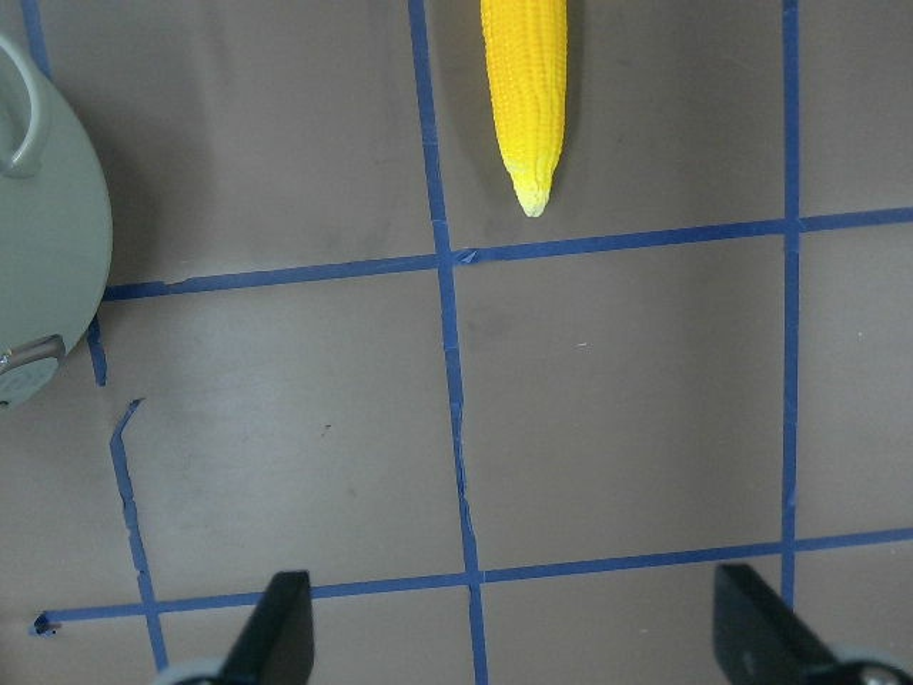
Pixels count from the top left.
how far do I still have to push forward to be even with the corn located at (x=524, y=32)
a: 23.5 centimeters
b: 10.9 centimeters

a: 23.5 centimeters

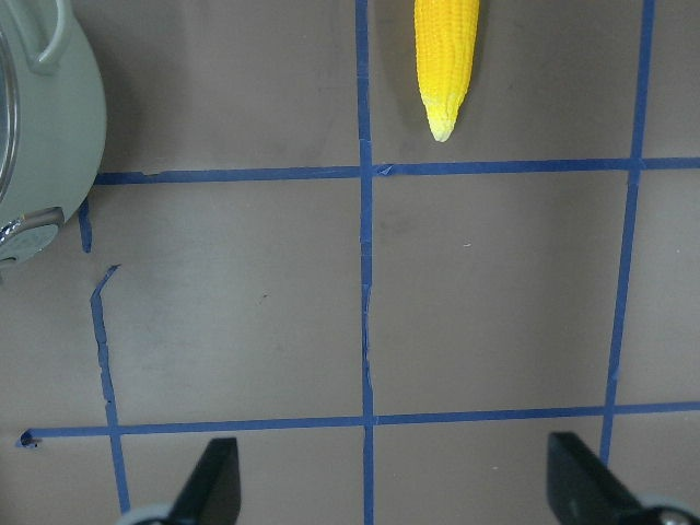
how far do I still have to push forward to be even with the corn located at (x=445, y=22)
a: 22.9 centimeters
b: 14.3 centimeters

a: 22.9 centimeters

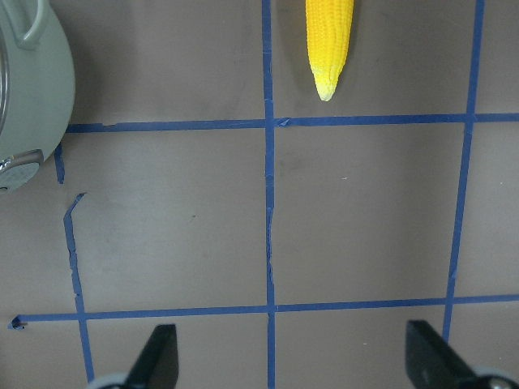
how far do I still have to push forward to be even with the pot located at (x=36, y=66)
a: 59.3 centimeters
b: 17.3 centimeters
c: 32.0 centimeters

b: 17.3 centimeters

